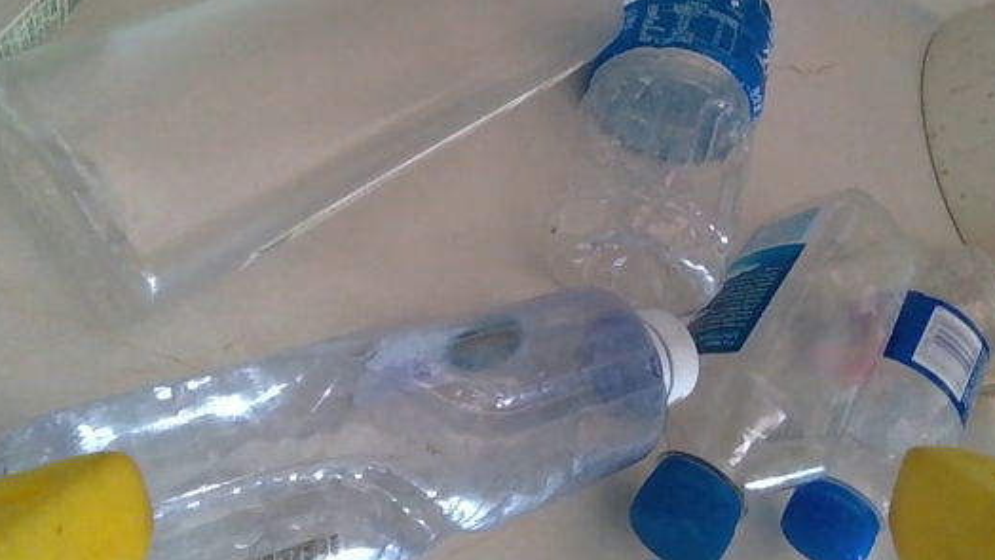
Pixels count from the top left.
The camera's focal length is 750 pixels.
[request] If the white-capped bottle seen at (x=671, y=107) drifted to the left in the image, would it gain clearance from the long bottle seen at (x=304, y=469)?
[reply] no
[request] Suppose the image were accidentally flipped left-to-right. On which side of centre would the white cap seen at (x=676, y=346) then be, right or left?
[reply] left
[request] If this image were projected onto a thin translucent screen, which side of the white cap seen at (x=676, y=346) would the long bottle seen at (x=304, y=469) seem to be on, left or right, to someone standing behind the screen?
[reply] right
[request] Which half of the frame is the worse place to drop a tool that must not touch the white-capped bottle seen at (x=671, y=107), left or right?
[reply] right
